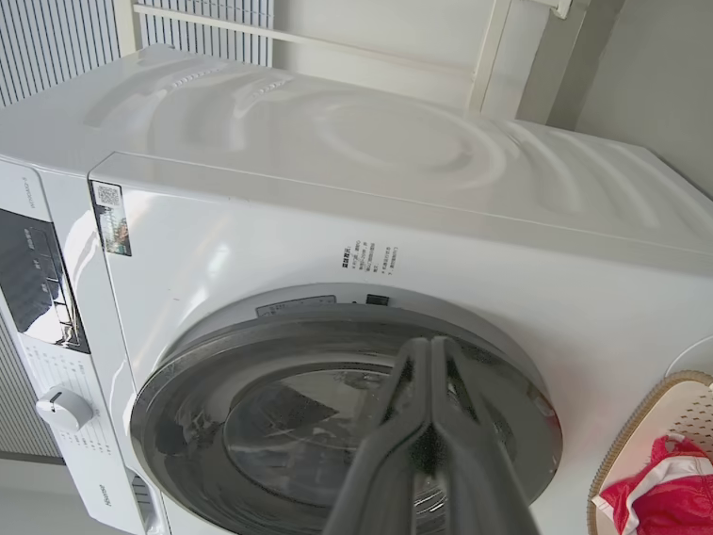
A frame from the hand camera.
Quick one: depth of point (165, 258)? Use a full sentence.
In camera coordinates, point (165, 258) has a depth of 0.433m.
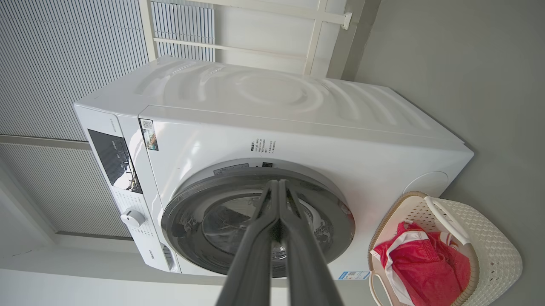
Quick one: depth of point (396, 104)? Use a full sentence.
In camera coordinates, point (396, 104) has a depth of 0.603m.
